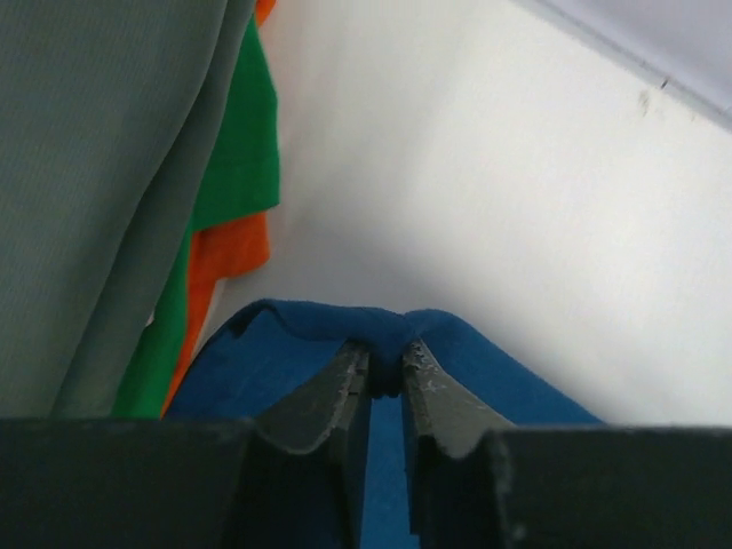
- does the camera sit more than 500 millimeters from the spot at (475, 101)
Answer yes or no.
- No.
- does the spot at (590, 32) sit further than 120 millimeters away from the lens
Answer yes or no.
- Yes.
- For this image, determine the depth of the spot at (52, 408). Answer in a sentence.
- It's about 140 millimeters away.
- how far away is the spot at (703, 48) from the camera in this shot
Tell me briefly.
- Maybe 245 millimeters.
